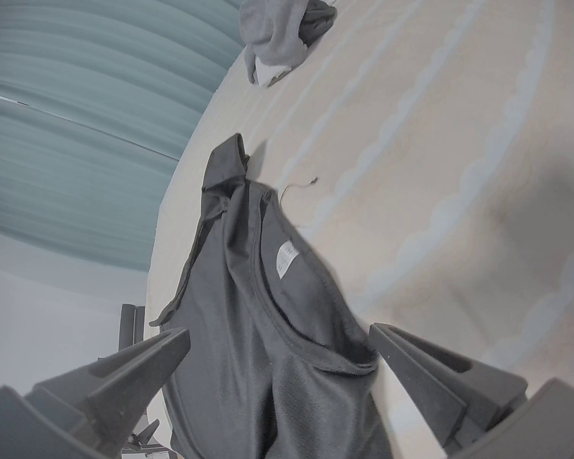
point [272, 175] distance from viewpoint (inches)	9
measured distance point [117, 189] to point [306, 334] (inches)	77
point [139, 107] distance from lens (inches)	41
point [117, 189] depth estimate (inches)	53
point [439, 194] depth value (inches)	4
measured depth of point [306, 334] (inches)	5
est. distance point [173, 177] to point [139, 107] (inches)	24
